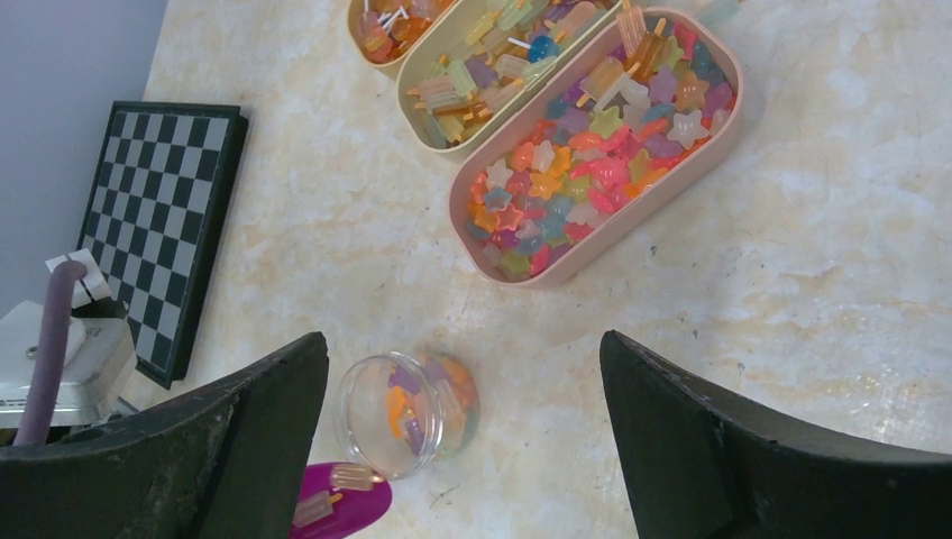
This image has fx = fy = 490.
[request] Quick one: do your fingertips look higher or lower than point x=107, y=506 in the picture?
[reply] higher
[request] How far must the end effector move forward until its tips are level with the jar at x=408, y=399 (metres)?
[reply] 0.068 metres
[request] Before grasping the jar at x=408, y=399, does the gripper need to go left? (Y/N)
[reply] Y
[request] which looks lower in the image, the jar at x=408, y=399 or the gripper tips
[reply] the jar at x=408, y=399
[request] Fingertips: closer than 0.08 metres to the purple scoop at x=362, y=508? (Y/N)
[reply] N
